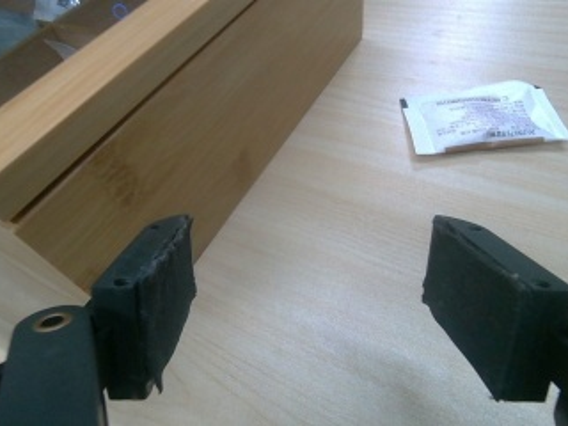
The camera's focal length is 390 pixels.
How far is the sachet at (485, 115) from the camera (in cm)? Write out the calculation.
Real size: about 6.9 cm
Edge pixels: (407, 124), (552, 109)
Size in pixels = sqrt((552 - 407)^2 + (124 - 109)^2) = 146 px
Depth = focal length * real size / size in pixels = 390 * 6.9 / 146 = 18.4 cm
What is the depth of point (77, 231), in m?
0.111
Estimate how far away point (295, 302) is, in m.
0.152
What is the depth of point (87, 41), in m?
0.157
